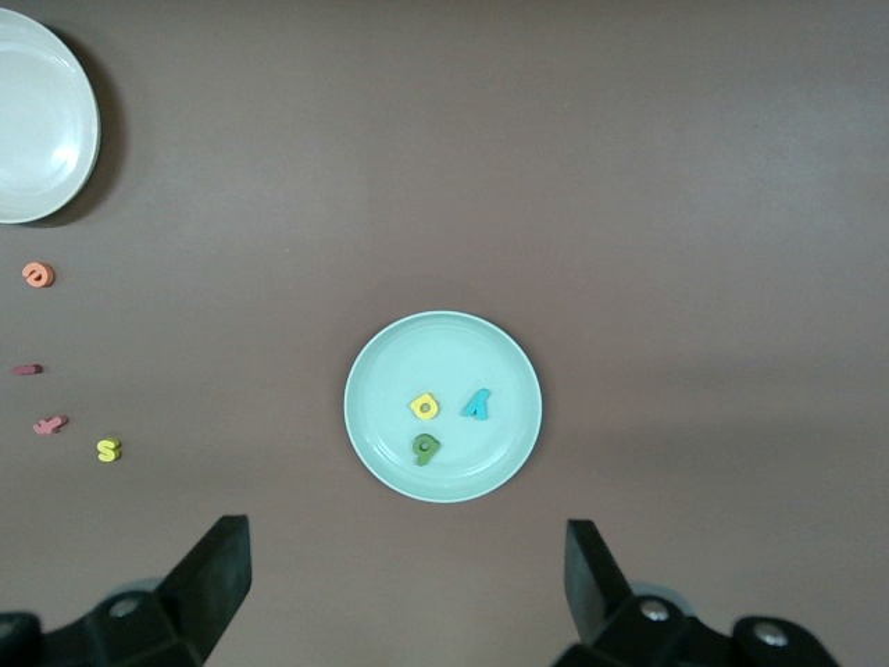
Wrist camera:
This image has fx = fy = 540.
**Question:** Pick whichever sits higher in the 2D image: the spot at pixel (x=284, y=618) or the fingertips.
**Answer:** The fingertips

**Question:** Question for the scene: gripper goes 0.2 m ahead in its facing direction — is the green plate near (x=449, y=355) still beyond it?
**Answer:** Yes

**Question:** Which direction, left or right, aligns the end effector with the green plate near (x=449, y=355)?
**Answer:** right

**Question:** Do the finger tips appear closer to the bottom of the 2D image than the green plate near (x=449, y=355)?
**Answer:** Yes

